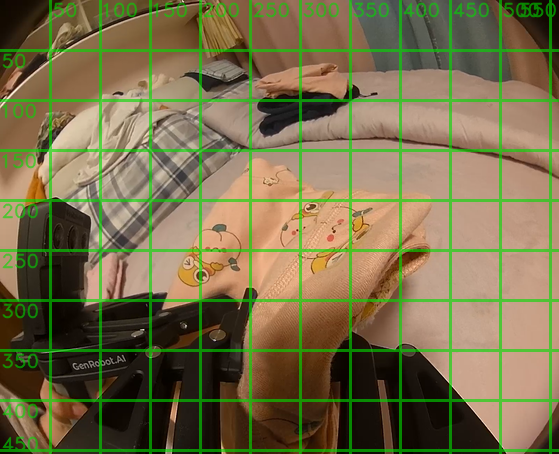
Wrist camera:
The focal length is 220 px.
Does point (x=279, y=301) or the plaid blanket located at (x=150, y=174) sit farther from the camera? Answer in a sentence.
The plaid blanket located at (x=150, y=174) is more distant.
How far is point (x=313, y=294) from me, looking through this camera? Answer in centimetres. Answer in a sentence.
The camera is 8.2 centimetres from point (x=313, y=294).
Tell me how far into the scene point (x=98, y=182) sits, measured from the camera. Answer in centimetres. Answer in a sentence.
I'd say 41.7 centimetres.
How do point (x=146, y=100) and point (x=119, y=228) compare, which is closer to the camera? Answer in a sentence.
Point (x=119, y=228) is the nearer one.
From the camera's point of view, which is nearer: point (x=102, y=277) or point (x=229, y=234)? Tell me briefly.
Going with point (x=229, y=234).
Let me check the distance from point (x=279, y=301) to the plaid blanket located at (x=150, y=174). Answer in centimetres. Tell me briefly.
About 54.5 centimetres, straight-line.
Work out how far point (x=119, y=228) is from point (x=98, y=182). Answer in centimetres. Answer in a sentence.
I get 15.9 centimetres.
